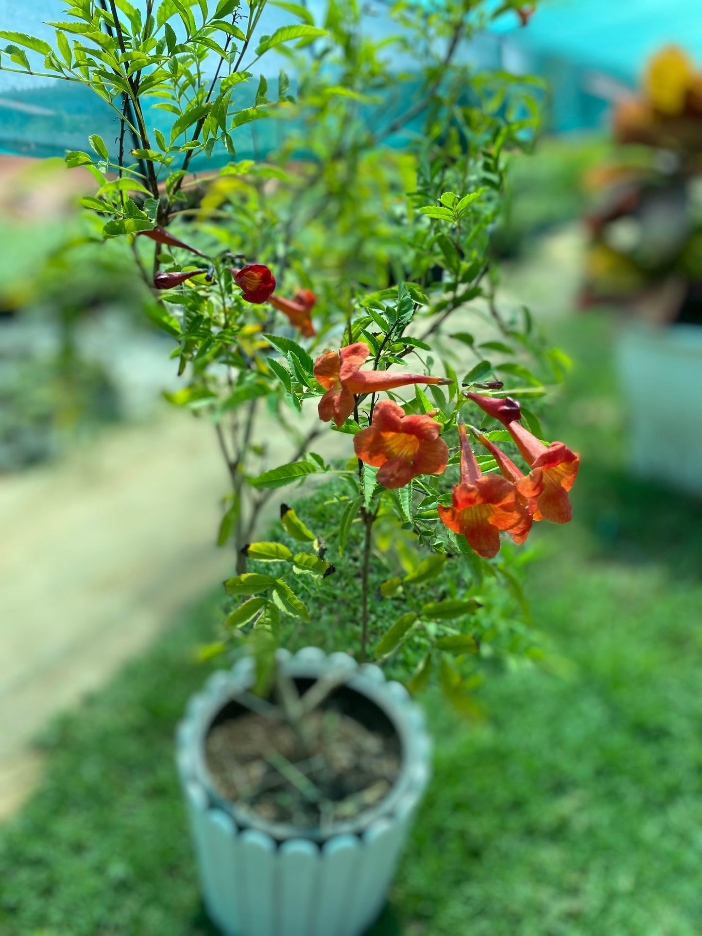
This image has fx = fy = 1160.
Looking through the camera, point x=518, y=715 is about 120.6 centimetres away.
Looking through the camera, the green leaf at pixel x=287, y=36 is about 51.8 centimetres away.
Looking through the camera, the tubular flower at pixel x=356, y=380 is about 45.8 centimetres away.
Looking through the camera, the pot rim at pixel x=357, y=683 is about 99.8 centimetres away.
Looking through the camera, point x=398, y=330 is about 48.1 centimetres away.
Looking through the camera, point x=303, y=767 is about 95.3 centimetres away.
